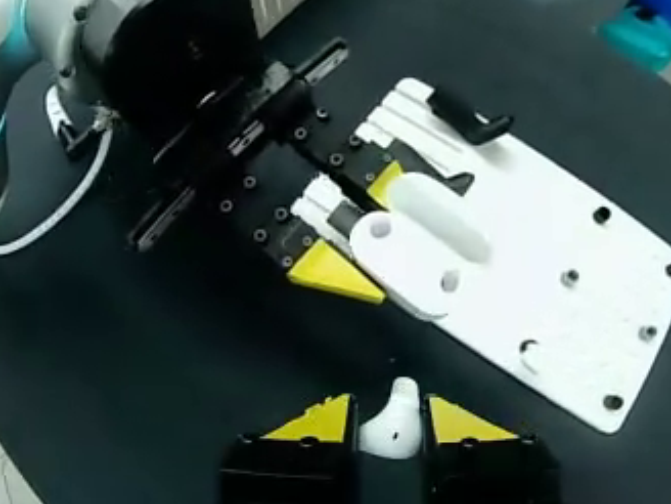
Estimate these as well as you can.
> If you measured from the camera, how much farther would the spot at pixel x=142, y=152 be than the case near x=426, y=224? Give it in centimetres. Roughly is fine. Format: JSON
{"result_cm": 21}
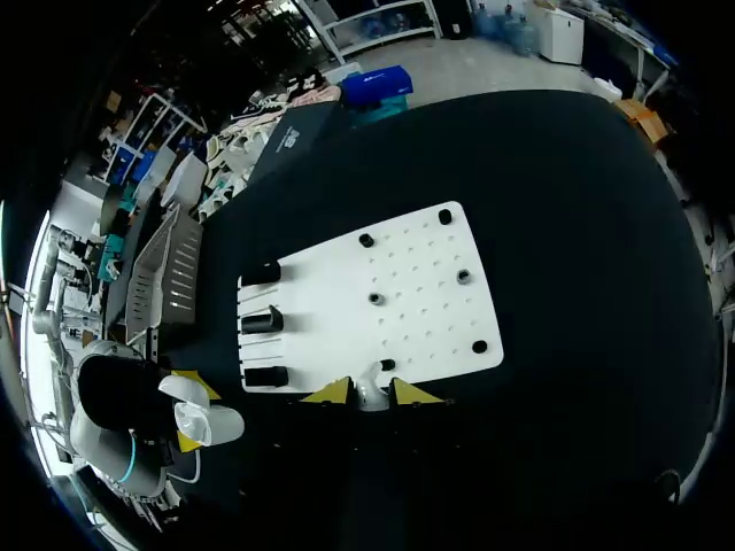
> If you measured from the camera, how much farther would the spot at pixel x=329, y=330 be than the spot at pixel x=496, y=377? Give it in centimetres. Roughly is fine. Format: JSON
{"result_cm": 6}
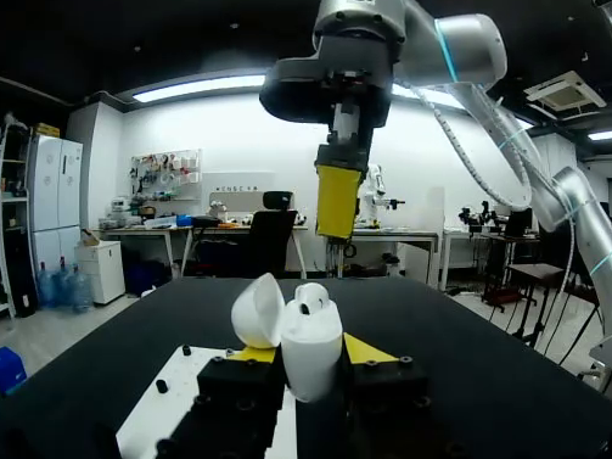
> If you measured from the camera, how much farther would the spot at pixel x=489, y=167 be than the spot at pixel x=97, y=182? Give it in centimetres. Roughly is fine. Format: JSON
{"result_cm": 51}
